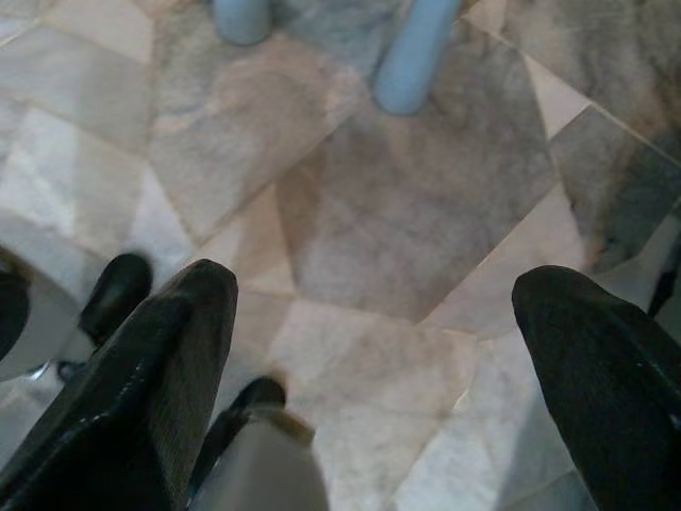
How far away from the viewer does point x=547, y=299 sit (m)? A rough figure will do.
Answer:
0.09
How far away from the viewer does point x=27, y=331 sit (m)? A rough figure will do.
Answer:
0.32
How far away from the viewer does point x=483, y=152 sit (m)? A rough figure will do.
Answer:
0.71
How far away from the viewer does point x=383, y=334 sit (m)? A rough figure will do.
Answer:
0.65
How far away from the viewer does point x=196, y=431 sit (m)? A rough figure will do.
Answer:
0.08
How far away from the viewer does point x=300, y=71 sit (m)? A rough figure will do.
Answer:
0.68
